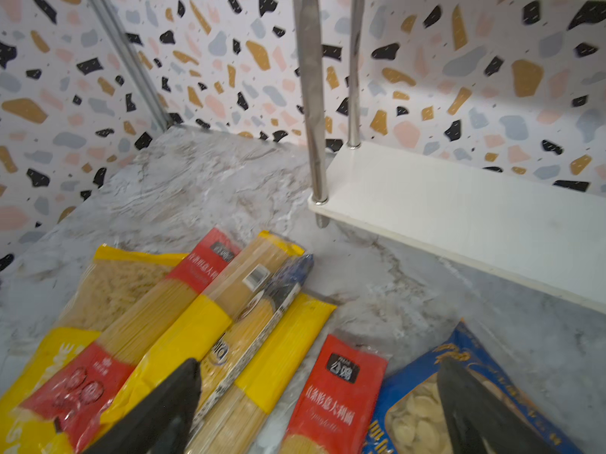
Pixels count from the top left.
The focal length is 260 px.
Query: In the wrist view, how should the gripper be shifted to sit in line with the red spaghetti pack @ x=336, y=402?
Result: Right: 21 mm, down: 210 mm.
